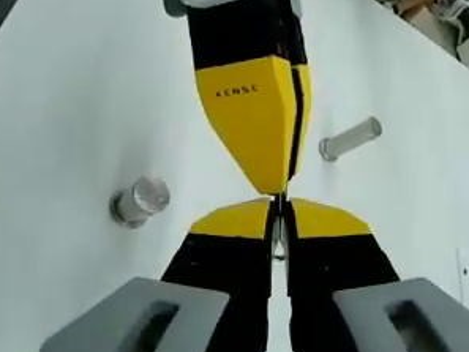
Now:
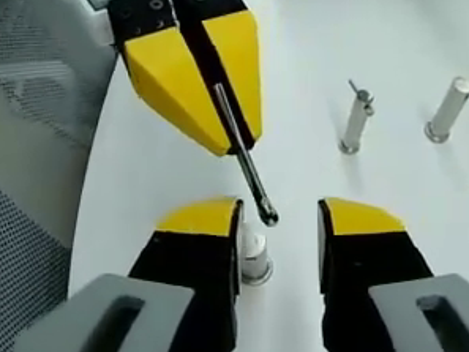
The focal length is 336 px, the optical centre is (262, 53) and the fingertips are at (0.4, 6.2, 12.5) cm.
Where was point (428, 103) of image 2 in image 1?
[334, 122]
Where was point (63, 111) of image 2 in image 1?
out of view
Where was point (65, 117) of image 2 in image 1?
out of view
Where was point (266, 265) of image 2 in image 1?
[146, 213]
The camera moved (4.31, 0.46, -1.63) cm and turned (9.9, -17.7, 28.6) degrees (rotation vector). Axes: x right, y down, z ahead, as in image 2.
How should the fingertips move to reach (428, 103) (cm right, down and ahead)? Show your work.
Same point in image 1: (334, 122)
Lens distortion: too large to triangulate
Estimated depth ≈ 31.3 cm
Right of the camera ≈ 17.1 cm
Down from the camera ≈ 5.1 cm
From the fingertips = (right, down, depth) - fingertips = (17.1, 5.1, 31.3) - (0.4, 6.2, 12.5) = (16.7, -1.1, 18.8) cm
Between the fingers? no
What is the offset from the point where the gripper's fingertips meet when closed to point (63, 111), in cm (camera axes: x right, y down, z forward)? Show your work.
Same point in image 1: out of view, so can't triangulate
Estimated depth ≈ 28.8 cm
Right of the camera ≈ -19.7 cm
Down from the camera ≈ 5.7 cm
From the fingertips = (right, down, depth) - fingertips = (-19.7, 5.7, 28.8) - (0.4, 6.2, 12.5) = (-20.1, -0.5, 16.3) cm
Between the fingers? no
